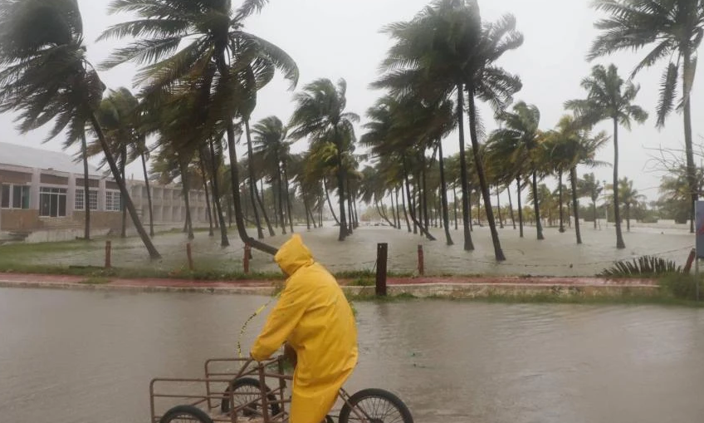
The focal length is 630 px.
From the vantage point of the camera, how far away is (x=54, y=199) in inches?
1589

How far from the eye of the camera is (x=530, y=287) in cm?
1344

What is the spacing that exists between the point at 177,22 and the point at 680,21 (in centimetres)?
1548

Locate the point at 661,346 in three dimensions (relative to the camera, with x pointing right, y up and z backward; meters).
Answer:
(4.10, -1.78, -8.18)

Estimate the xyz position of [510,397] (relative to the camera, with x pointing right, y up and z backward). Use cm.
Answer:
(154, -181, -604)

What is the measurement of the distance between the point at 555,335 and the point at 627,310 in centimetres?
295

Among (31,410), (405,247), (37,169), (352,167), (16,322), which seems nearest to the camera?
(31,410)

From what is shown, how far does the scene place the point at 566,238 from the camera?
41.5 m

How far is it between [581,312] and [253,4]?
1213cm

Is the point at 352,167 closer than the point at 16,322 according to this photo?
No

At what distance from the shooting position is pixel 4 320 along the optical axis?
1112cm

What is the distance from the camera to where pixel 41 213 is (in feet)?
127

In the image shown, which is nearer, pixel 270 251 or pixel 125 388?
pixel 125 388

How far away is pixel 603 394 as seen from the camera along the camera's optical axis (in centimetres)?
604

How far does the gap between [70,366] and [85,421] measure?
241 centimetres

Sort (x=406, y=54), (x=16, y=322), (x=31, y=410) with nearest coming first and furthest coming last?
(x=31, y=410)
(x=16, y=322)
(x=406, y=54)

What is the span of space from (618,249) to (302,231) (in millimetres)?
29480

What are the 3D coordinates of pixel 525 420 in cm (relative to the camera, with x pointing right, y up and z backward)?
(150, -180, -535)

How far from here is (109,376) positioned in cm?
726

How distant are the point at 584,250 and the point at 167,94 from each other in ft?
69.9

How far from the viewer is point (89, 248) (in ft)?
95.6

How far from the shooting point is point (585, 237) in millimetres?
41840
